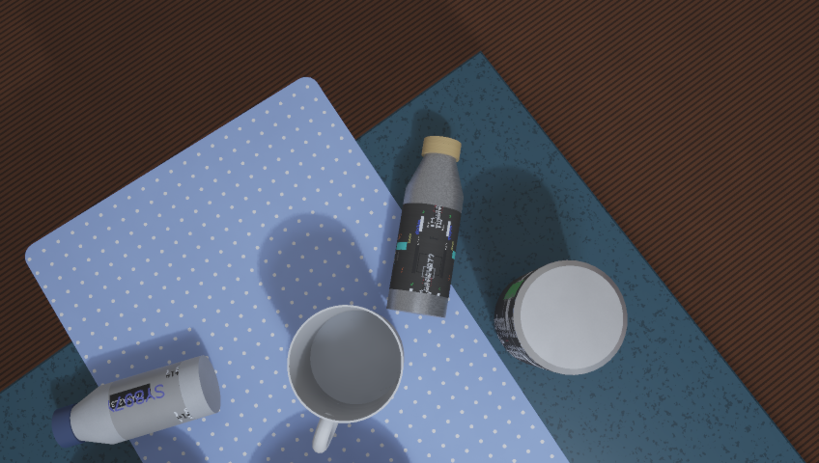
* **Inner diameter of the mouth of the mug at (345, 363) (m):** 0.07
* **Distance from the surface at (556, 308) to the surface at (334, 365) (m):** 0.19
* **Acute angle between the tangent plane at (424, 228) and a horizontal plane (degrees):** 9
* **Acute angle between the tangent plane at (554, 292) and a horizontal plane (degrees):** 0
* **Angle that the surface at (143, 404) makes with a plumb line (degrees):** 88
